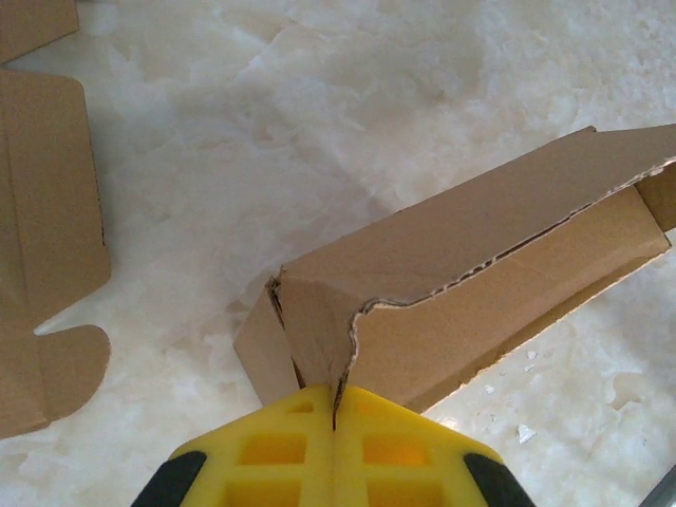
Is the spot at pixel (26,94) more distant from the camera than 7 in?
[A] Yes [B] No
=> A
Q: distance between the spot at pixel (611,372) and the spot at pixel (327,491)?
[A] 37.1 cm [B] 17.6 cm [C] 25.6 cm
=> A
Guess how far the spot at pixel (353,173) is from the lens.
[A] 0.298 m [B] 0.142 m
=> A
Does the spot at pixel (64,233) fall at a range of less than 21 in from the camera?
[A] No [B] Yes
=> B
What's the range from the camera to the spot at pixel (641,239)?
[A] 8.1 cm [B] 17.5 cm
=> B
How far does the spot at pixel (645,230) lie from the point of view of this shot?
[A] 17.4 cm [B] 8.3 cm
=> A
